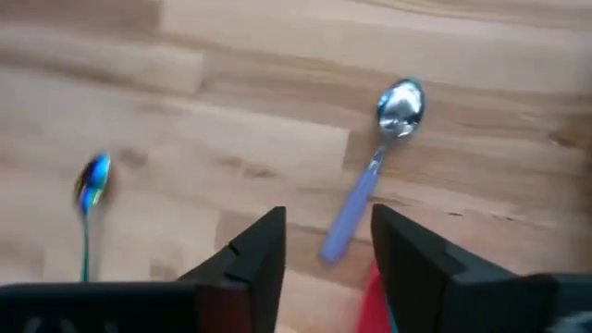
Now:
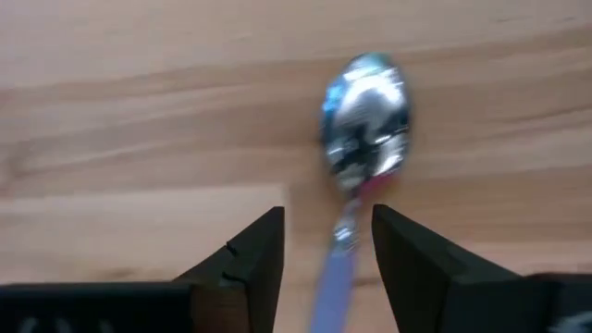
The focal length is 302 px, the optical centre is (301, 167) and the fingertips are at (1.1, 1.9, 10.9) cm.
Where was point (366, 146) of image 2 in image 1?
[397, 123]
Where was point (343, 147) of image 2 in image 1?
[385, 121]
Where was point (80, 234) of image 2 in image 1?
[220, 132]
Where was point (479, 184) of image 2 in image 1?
[451, 155]
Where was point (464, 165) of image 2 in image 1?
[444, 143]
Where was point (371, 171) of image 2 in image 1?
[398, 133]
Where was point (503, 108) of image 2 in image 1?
[467, 120]
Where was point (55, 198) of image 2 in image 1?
[217, 107]
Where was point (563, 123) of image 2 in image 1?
[495, 133]
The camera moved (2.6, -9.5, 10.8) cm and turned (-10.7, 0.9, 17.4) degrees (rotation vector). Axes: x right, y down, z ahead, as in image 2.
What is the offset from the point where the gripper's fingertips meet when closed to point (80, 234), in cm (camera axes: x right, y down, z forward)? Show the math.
Same point in image 1: (220, 132)
Lens distortion: small
Without the rotation = (220, 132) rotated by (10.7, -0.9, -17.4) degrees = (197, 102)
Parallax in y = 102 − 234 = -132 px
Pixels from centre = 102 − 167 = -65 px
Depth = (focal length × move down − pixels from centre × move ahead) ÷ parallax = (302 × (-9.5) − (-65) × 10.8) ÷ (-132) = (-2869 − (-702)) ÷ (-132) = -2167 ÷ (-132) = 16.4 cm
Right of the camera ≈ -12.2 cm
Down from the camera ≈ 3.7 cm
From the fingertips = (right, down, depth) − fingertips = (-12.2, 3.7, 16.4) − (1.1, 1.9, 10.9) = (-13.3, 1.8, 5.5) cm
Would closing now pinch that exact spot? no
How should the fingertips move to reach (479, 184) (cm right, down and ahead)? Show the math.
Same point in image 1: (451, 155)
Lens distortion: small
Without the rotation = (451, 155) rotated by (10.7, -0.9, -17.4) degrees = (432, 53)
Parallax in y = 53 − 184 = -131 px
Pixels from centre = 53 − 167 = -114 px
Depth = (focal length × move down − pixels from centre × move ahead) ÷ parallax = (302 × (-9.5) − (-114) × 10.8) ÷ (-131) = (-2869 − (-1231.2)) ÷ (-131) = -1637.8 ÷ (-131) = 12.5 cm
Right of the camera = (x − centre x) × depth ÷ focal length = (479 − 301) × 12.5 ÷ 302 = 7.4 cm
Down from the camera = (y − centre y) × depth ÷ focal length = (184 − 167) × 12.5 ÷ 302 = 0.7 cm
From the fingertips = (right, down, depth) − fingertips = (7.4, 0.7, 12.5) − (1.1, 1.9, 10.9) = (6.3, -1.2, 1.6) cm
Would closing now pinch that exact spot? no
